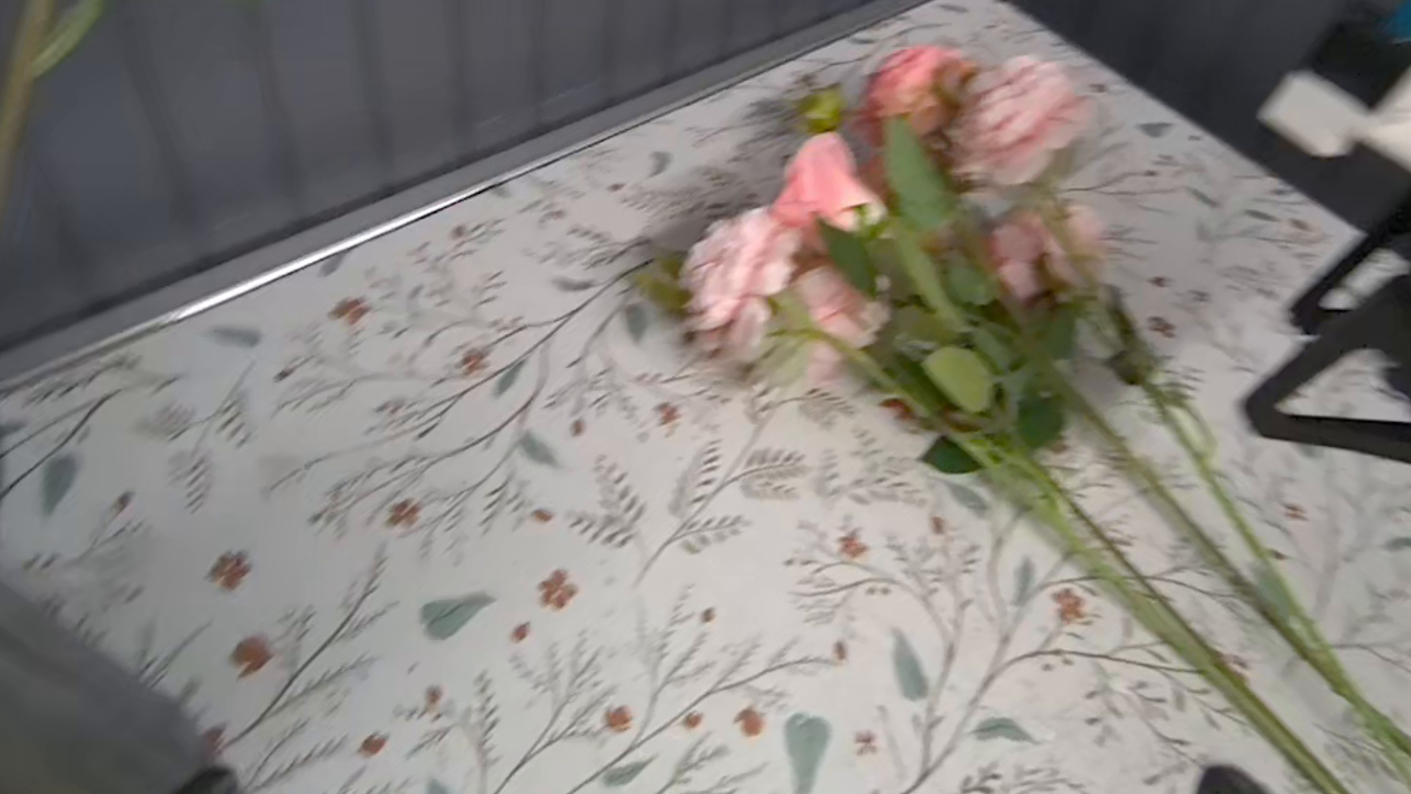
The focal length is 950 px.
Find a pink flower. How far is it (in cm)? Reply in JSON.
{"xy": [1028, 113], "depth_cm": 50.2}
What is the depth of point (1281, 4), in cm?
73.2
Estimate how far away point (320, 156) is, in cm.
56.0
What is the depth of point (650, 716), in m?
0.399
